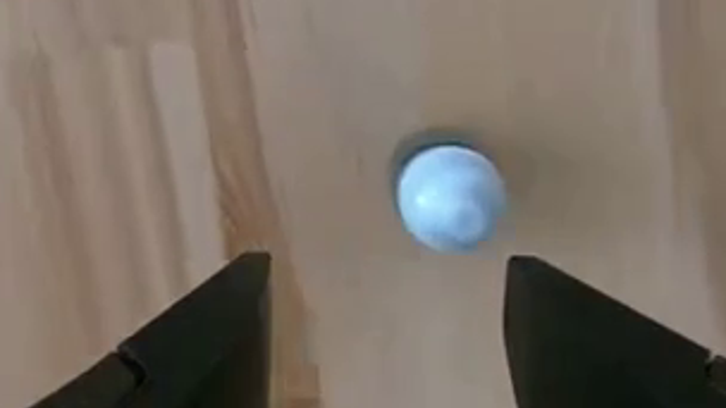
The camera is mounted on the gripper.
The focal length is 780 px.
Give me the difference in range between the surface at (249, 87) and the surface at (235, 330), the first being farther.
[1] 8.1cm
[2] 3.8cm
1
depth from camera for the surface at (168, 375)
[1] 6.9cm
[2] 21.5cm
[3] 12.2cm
1
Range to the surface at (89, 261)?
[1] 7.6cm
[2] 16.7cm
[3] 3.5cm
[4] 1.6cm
2
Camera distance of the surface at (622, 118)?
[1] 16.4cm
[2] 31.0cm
1
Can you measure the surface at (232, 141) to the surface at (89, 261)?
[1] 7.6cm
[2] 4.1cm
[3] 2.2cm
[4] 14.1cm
2
